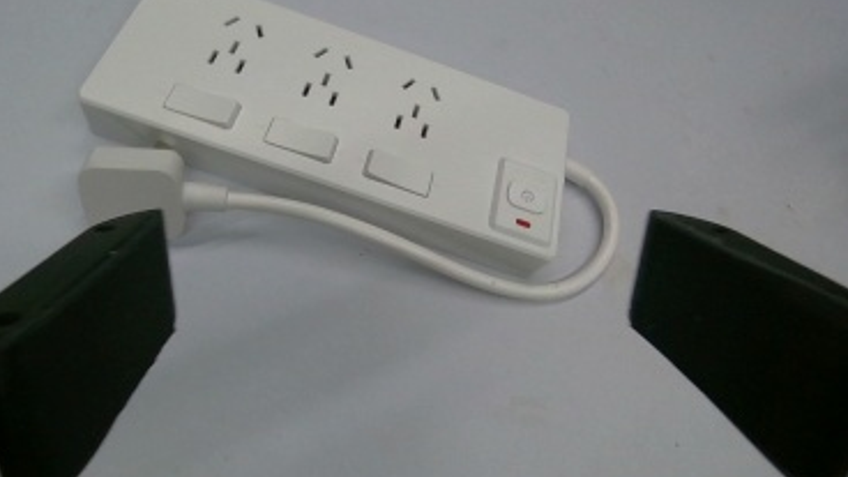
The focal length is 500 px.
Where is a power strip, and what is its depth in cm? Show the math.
Position in the image: (323, 120)
Endpoints: (114, 43), (560, 199)
Size in pixels = √((560 - 114)² + (199 - 43)²) = 472 px
Physical size ≈ 21.0 cm
Depth = focal length · physical size / size in pixels = 500 · 21.0 / 472 = 22.2 cm
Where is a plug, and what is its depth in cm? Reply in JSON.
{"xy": [134, 178], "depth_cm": 18.3}
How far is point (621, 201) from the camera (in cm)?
26.3
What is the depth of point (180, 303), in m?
0.202
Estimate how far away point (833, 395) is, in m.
0.064
